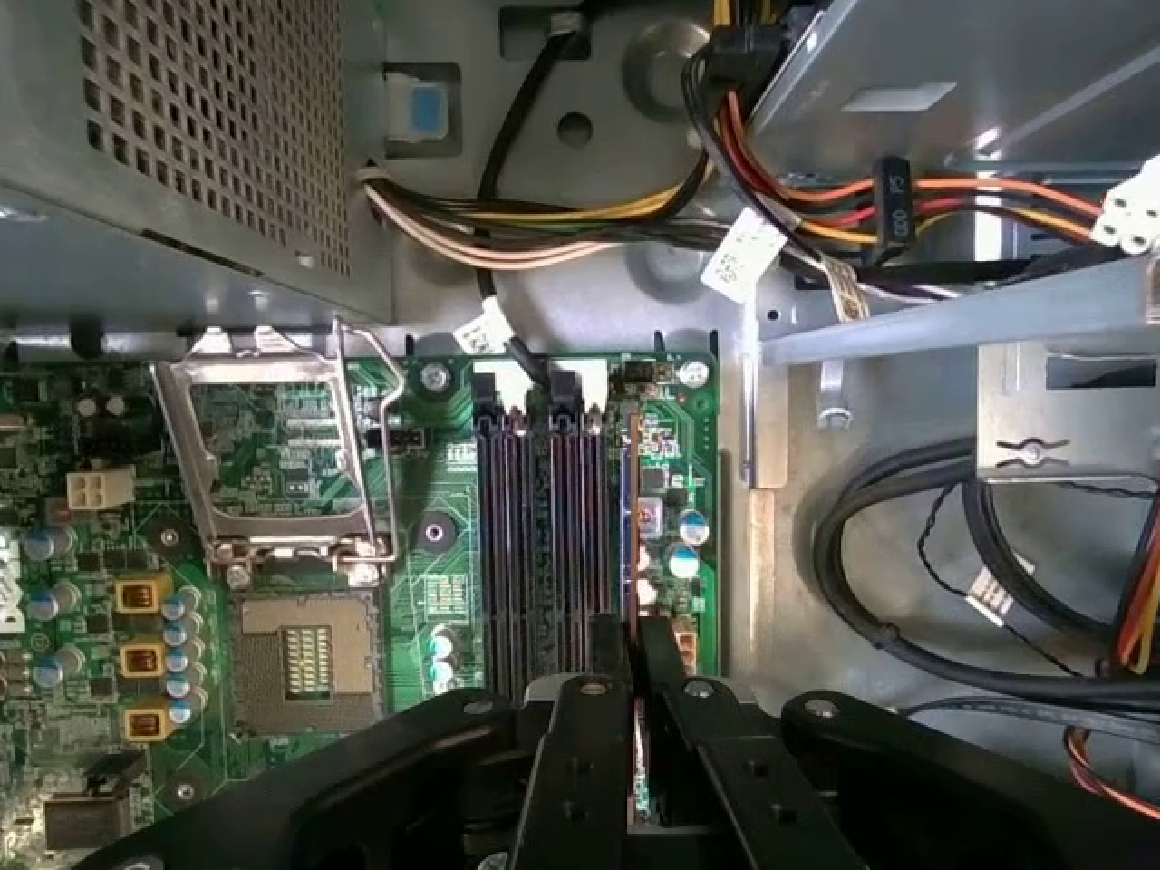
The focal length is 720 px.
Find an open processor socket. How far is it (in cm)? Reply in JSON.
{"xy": [298, 653], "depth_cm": 20.3}
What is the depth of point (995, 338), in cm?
9.5
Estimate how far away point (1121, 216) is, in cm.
10.3
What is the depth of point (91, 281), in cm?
11.3
